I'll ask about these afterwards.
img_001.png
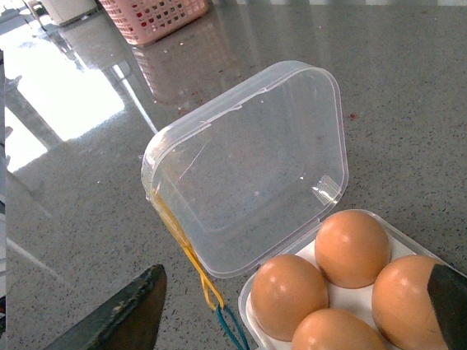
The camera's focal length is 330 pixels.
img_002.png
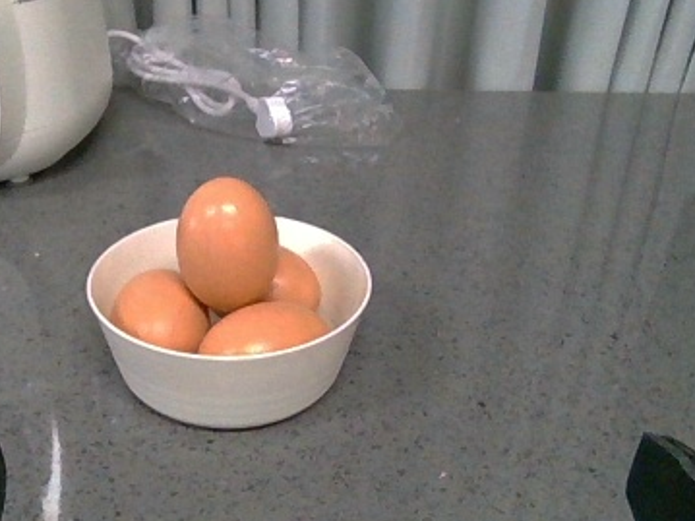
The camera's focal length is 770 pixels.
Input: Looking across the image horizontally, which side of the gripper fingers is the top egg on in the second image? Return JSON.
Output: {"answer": "left"}
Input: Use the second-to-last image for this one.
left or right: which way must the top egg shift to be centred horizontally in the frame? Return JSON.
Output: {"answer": "left"}
